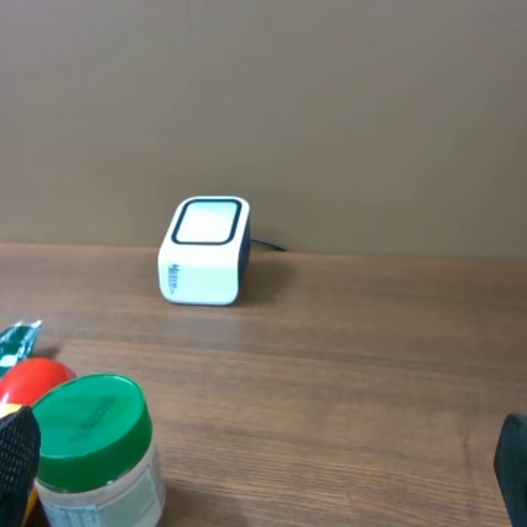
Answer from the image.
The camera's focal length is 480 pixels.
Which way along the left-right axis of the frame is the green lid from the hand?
left
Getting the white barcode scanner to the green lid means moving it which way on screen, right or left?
left
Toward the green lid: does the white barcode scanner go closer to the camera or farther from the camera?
closer
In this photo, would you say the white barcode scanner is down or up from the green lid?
up
